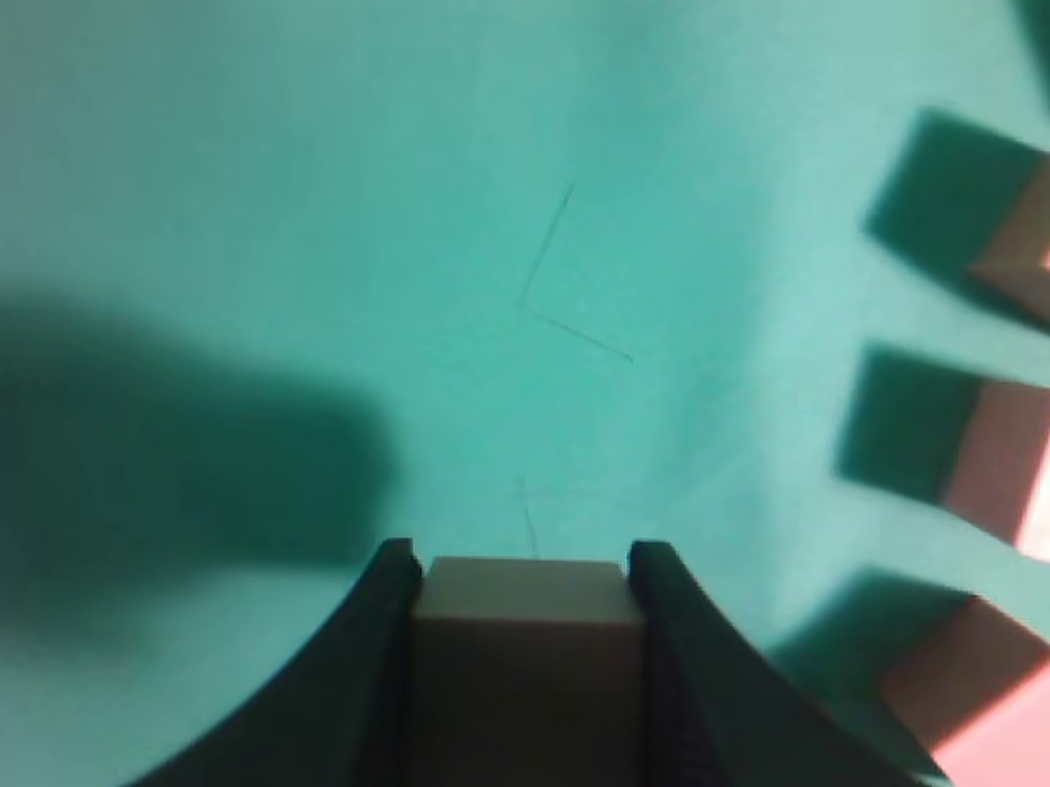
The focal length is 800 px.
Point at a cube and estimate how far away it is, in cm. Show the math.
Position in the image: (527, 681)
Endpoints: (414, 671), (642, 675)
Size in the image = sqrt((642 - 414)^2 + (675 - 671)^2) = 228 px
Actual size ≈ 2.6 cm
Distance from the camera = focal length * actual size / size in the image = 800 * 2.6 / 228 = 9.1 cm
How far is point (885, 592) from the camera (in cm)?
16.9
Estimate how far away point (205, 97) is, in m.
0.174
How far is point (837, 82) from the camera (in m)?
0.167
